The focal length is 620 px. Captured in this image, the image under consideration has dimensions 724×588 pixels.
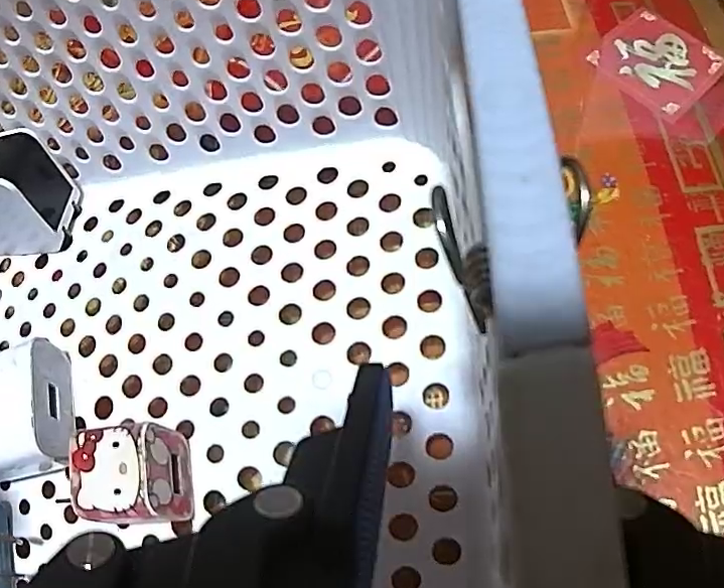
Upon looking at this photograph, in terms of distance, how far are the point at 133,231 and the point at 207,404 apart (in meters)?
0.081

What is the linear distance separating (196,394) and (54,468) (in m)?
0.061

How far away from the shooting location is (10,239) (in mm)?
235

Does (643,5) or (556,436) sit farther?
(643,5)

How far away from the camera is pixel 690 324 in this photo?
0.601ft

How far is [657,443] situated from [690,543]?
0.375ft

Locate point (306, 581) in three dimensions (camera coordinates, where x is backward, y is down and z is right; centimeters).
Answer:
(-7.7, 3.9, -0.8)

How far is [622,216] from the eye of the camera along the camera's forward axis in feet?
0.672

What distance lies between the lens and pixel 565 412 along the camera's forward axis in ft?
0.199

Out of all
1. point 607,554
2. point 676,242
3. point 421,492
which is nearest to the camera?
point 607,554

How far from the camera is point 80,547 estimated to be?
2.94 inches

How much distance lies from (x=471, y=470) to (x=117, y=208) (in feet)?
0.580

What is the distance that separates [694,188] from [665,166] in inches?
0.57

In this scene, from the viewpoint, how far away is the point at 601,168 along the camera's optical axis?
0.705 ft

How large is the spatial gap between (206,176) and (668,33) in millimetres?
211

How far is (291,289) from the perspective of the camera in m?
0.210

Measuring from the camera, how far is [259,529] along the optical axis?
0.259 feet

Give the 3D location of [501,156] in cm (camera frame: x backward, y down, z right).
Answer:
(-7.4, -1.7, 1.7)

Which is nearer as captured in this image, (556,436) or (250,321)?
(556,436)

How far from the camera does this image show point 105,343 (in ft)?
0.706

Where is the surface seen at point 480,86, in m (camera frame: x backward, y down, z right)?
(-0.080, -0.028, 0.016)

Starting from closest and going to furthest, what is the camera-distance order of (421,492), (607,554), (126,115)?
(607,554), (421,492), (126,115)

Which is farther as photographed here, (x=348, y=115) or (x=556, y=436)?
(x=348, y=115)
